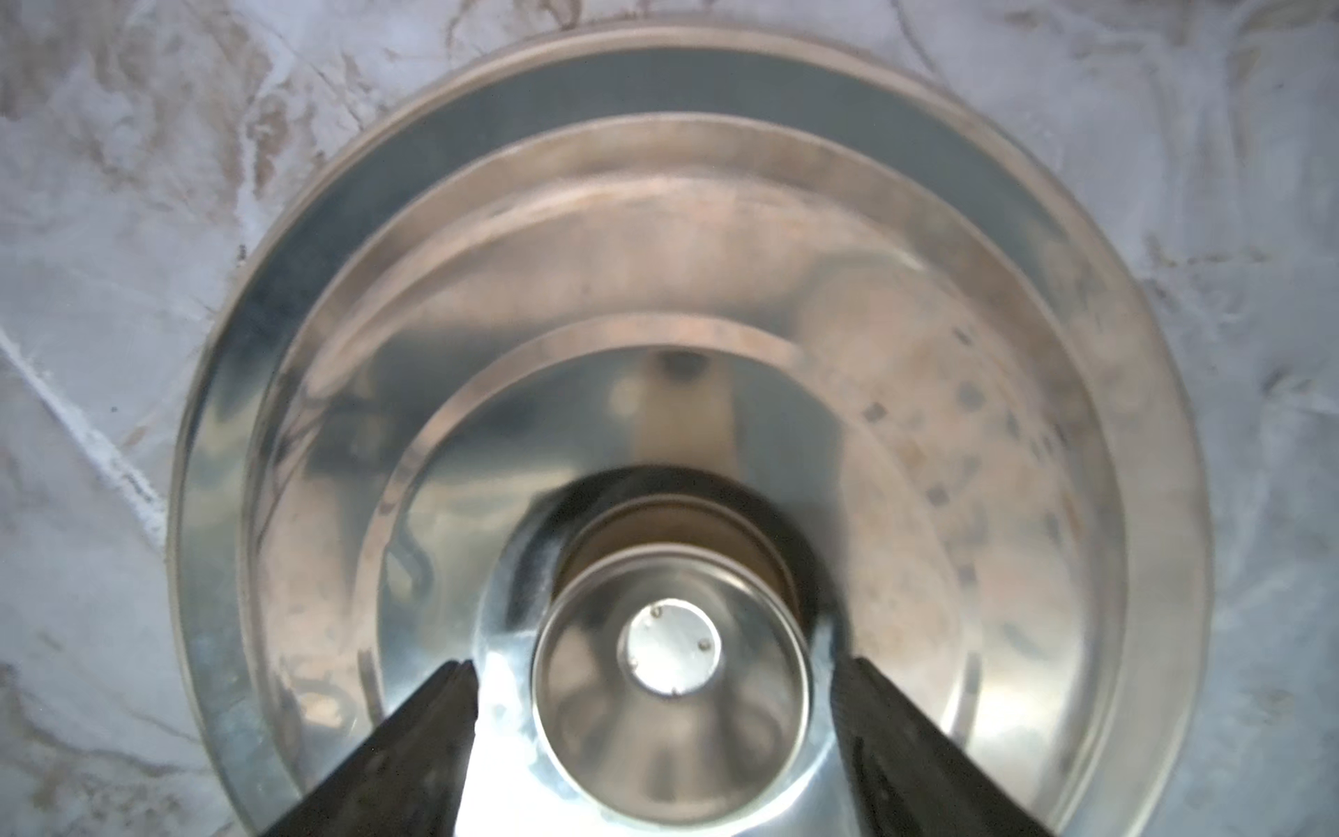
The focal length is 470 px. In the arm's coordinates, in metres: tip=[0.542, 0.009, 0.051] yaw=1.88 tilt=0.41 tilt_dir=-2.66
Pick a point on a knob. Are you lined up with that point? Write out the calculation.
Knob: at (674, 690)
Where the gripper would land: (665, 655)
Offset right in the image ~ 0.002 m
Offset up in the image ~ -0.008 m
Image right, in the arm's axes = (cos(yaw), sin(yaw)) = (cos(1.88), sin(1.88)) = (-0.304, 0.953)
Image up, in the arm's axes = (-sin(yaw), cos(yaw)) = (-0.953, -0.304)
Move = offset right * image right + offset up * image up = 0.002 * (-0.304, 0.953) + (-0.008) * (-0.953, -0.304) = (0.007, 0.004) m
New position = tip + move = (0.542, 0.009) + (0.007, 0.004) = (0.549, 0.013) m
Distance to move = sqrt(0.007**2 + 0.004**2) = 0.008 m
Lined up (within 0.02 m)? 0.008 < 0.02, so yes
